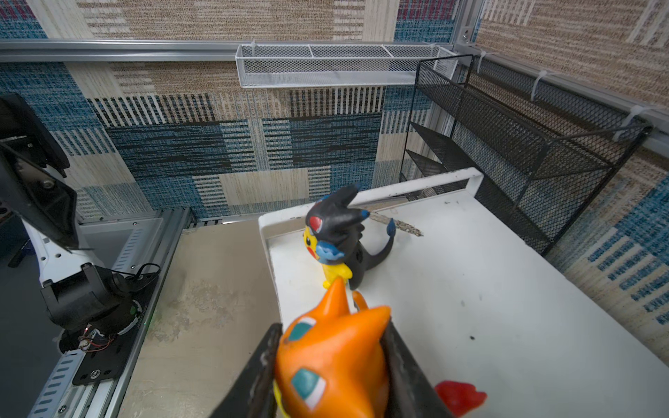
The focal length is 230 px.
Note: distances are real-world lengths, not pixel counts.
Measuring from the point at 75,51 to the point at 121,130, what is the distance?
15.6cm

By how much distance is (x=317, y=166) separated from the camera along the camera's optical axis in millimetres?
709

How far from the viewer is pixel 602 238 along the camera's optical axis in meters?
0.344

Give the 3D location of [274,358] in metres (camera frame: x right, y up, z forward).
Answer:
(-0.019, -0.048, 0.078)

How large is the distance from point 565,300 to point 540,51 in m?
0.430

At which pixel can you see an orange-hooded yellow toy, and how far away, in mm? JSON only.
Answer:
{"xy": [333, 361], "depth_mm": 66}

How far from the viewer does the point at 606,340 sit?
13.7cm

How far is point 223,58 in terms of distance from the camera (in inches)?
18.88

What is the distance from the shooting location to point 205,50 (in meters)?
0.470

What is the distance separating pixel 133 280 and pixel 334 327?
0.645 m

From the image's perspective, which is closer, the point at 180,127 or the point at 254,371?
the point at 254,371

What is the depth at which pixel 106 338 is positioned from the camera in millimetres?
441

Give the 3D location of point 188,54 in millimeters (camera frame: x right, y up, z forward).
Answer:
(-284, 283, 469)

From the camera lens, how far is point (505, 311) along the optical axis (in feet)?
0.488

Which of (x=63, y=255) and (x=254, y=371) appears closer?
(x=254, y=371)

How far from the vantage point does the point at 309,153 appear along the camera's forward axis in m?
0.679

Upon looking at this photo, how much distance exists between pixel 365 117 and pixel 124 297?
0.643 metres

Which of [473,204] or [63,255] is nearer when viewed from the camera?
[473,204]
